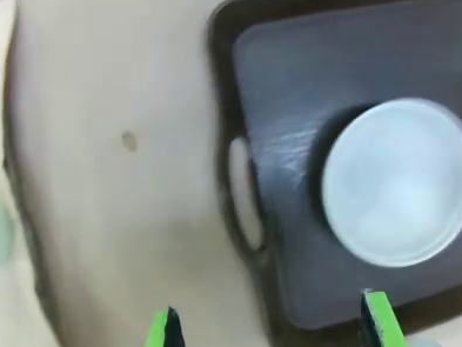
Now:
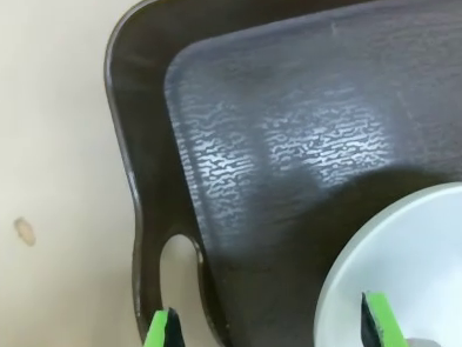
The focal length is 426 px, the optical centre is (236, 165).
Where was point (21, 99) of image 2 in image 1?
[125, 55]
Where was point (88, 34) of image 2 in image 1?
[168, 22]
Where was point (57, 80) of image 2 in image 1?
[148, 46]
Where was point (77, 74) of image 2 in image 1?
[160, 44]
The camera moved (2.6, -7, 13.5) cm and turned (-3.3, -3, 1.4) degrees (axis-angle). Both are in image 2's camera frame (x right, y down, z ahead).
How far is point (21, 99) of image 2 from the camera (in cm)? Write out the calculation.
Same point in image 1: (125, 55)
Lens distortion: too large to triangulate
Depth by eye ≈ 17.5 cm
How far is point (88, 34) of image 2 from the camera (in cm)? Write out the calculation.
Same point in image 1: (168, 22)
Lens distortion: too large to triangulate
Depth by eye ≈ 17.5 cm
